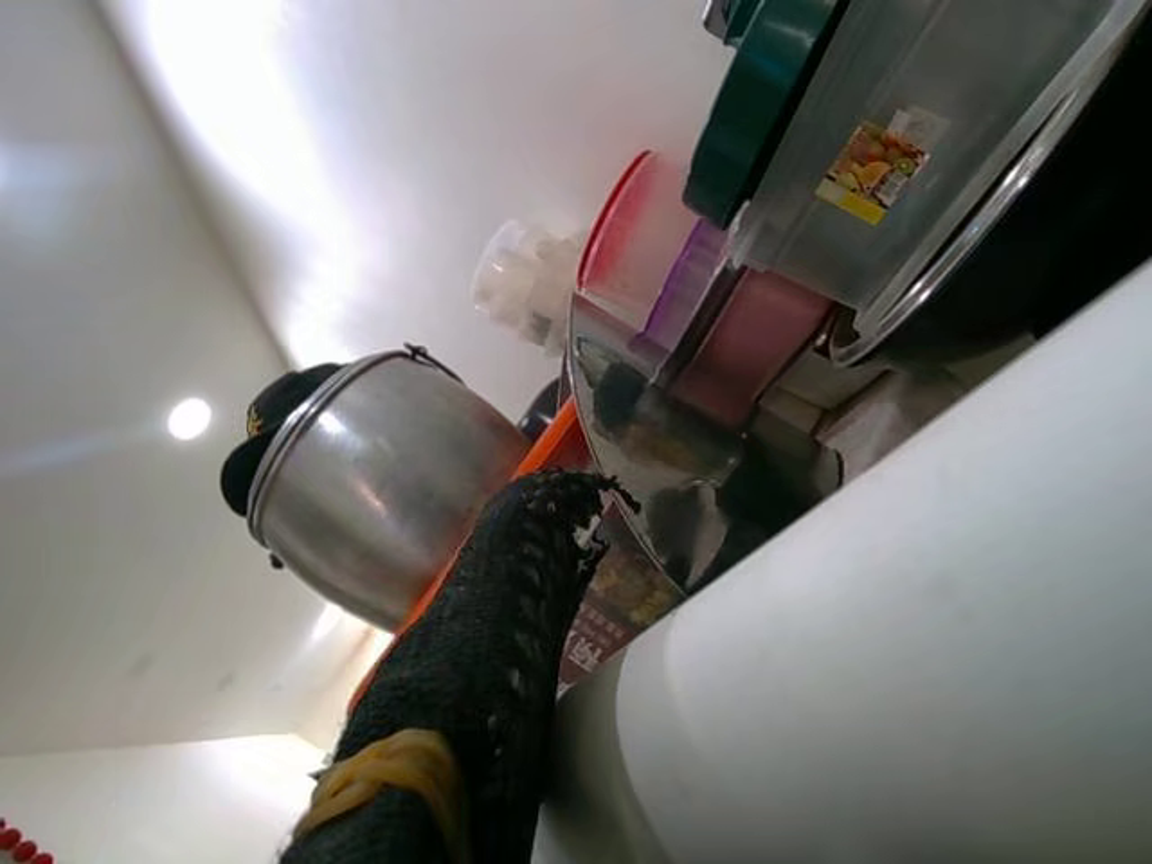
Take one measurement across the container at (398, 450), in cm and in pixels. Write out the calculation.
Real size ≈ 26.9 cm
Endpoints: (303, 577), (453, 377)
Apparent size = √((453 − 303)² + (577 − 377)²) = 250 px
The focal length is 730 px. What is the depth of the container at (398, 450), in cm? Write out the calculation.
Depth = focal length × real size ÷ apparent size = 730 × 26.9 ÷ 250 = 78.5 cm
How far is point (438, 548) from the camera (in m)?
0.732
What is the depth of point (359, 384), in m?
0.781
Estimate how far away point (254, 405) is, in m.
0.844
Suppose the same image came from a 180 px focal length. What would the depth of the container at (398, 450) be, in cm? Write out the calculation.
Depth = focal length × real size ÷ apparent size = 180 × 26.9 ÷ 250 = 19.4 cm
